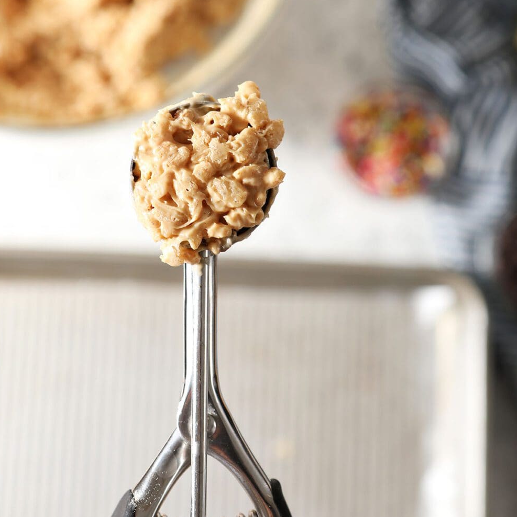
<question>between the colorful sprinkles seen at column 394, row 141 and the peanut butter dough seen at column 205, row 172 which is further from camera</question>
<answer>The colorful sprinkles</answer>
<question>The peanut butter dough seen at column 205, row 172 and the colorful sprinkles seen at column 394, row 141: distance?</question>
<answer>About 28.2 cm</answer>
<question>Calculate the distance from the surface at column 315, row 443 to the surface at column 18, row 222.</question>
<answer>About 17.3 cm</answer>
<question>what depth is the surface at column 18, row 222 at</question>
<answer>About 59.9 cm</answer>
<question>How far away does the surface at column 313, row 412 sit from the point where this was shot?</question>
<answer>About 55.1 cm</answer>
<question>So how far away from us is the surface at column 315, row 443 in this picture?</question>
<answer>About 54.7 cm</answer>
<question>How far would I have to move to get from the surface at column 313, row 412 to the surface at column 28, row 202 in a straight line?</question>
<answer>About 16.6 cm</answer>
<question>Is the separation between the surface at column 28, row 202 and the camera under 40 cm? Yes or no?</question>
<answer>No</answer>
